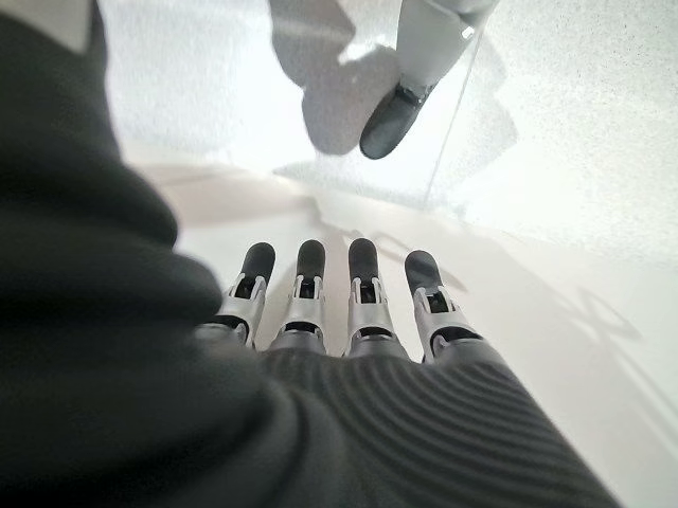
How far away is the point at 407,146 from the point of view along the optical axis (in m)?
0.526

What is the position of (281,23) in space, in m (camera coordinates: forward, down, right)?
(0.495, -0.367, -0.048)

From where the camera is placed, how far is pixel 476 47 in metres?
0.475

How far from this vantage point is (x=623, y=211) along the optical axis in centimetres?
51.0

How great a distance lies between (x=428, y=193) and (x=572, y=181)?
0.225 m

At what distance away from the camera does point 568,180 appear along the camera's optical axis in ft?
1.669

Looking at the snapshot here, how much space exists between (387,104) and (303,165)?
0.165 meters

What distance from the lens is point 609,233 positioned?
20.57 inches

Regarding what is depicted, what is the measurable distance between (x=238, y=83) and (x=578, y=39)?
0.520 m

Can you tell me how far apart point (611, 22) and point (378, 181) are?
39.7 cm

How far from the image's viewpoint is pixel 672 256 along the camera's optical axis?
0.515 m

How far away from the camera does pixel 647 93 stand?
456 mm

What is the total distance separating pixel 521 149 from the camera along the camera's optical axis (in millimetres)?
505

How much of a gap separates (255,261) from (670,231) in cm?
72.2

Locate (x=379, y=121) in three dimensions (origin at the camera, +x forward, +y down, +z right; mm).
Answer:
(502, -216, 108)

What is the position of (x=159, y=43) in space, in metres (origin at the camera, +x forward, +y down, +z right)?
(0.524, -0.356, -0.254)

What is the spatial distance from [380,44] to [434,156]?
19.1 centimetres

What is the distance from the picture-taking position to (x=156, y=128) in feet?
1.849
